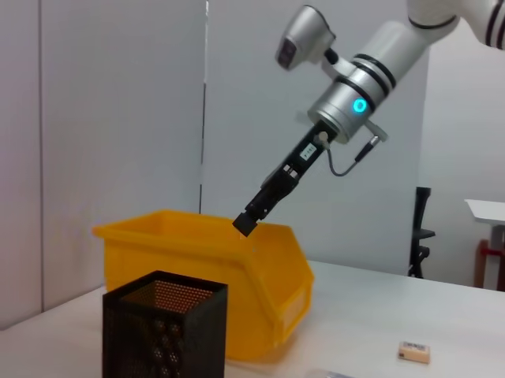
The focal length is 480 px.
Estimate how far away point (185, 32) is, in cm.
84.0
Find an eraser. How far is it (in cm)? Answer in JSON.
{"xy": [413, 352], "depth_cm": 51.3}
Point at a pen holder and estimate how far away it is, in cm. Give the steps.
Location: (166, 318)
Opposite edges: (103, 324), (225, 324)
Size in the image = 225 - 103 = 122 px
Actual size: about 9.4 cm
Distance from the camera = focal length * actual size / size in the image = 480 * 9.4 / 122 = 37.0 cm
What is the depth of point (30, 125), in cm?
54.1
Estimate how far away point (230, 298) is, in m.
0.476
